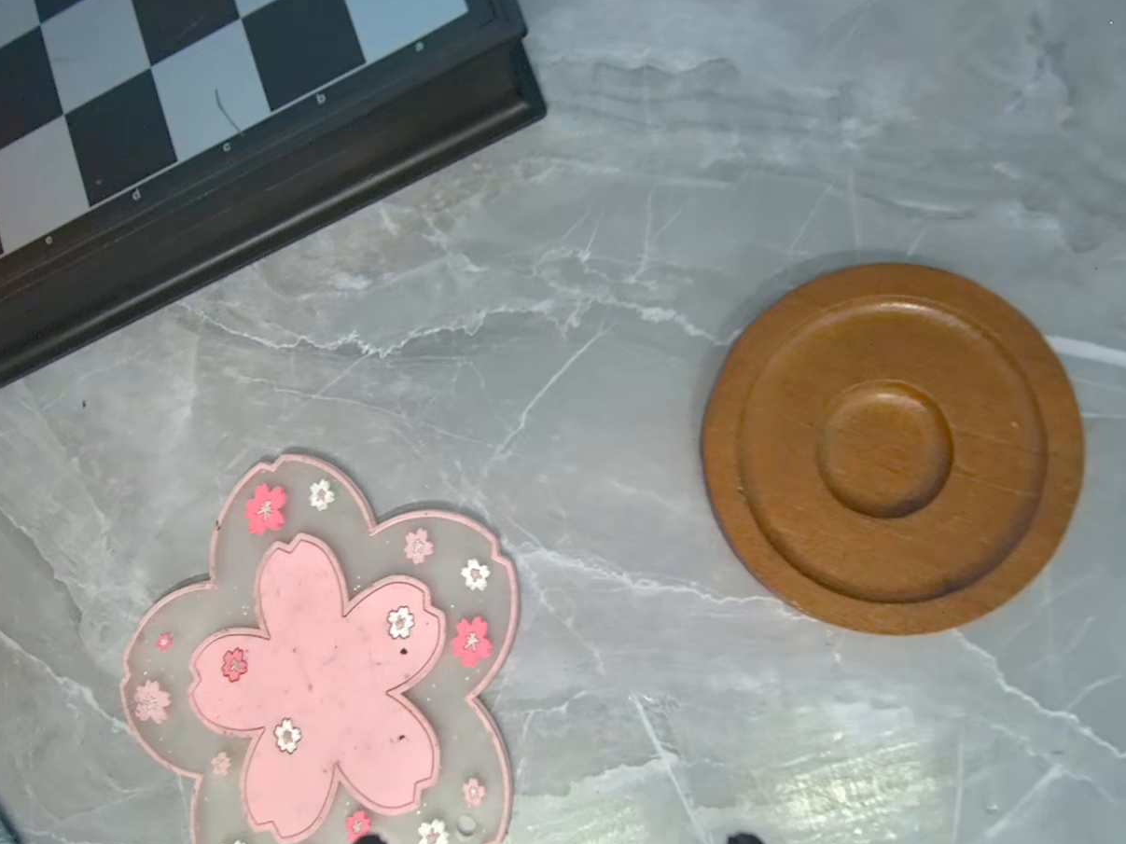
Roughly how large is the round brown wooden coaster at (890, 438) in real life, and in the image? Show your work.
Real span: about 10.8 cm
Opposite edges: (826, 619), (962, 278)
Span in pixels = sqrt((962 - 826)^2 + (619 - 278)^2) = 367 px
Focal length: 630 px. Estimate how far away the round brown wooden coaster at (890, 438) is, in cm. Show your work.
Distance from the camera = focal length * real span / span in pixels = 630 * 10.8 / 367 = 18.5 cm
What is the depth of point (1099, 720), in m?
0.189
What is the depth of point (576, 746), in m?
0.211
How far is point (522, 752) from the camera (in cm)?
21.4
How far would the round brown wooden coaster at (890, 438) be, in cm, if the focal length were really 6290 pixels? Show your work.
Distance from the camera = focal length * real span / span in pixels = 6290 * 10.8 / 367 = 185.1 cm
